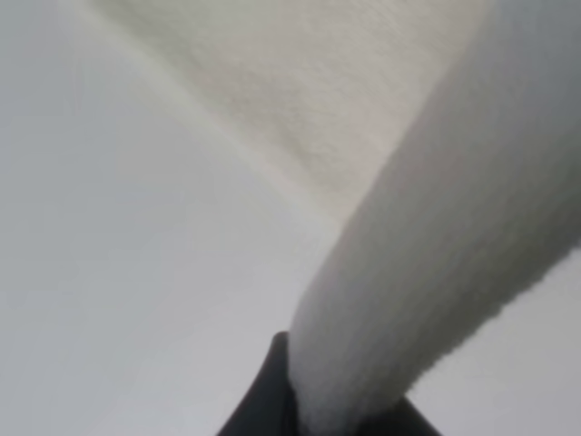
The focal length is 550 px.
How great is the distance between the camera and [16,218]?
0.281m

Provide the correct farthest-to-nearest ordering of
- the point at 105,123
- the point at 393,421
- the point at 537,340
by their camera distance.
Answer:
1. the point at 105,123
2. the point at 537,340
3. the point at 393,421

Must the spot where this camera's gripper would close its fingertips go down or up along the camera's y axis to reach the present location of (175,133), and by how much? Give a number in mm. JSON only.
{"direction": "up", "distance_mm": 68}

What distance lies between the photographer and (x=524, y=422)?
0.702 feet

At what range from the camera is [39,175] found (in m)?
0.270

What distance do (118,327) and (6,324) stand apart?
73 mm

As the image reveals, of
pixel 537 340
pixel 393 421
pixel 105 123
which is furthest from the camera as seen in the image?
pixel 105 123

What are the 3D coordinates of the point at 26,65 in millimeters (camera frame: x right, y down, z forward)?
(-124, -72, 257)

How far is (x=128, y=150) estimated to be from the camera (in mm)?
249

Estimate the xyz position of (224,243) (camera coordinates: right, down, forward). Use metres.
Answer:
(-0.031, 0.010, 0.243)

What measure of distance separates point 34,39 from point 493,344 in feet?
0.776

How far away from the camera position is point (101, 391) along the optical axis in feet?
0.941

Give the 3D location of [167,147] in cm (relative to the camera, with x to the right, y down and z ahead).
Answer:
(-5.6, -3.2, 24.2)

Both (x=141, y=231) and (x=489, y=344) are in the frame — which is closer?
(x=489, y=344)

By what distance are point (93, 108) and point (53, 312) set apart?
0.360 feet

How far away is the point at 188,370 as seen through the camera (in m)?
0.265

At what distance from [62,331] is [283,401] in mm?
232

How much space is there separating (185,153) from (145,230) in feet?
0.142

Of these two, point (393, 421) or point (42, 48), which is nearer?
point (393, 421)

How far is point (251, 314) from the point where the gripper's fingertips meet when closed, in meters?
0.125

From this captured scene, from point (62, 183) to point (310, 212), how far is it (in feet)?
0.406

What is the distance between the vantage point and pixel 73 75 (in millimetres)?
249

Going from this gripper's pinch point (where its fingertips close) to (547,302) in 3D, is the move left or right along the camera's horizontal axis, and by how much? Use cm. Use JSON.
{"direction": "right", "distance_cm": 8.8}

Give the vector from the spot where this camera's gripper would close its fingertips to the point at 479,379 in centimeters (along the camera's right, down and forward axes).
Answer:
(6.8, 3.1, 9.3)

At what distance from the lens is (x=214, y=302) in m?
0.251

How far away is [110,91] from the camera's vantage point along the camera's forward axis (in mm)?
245
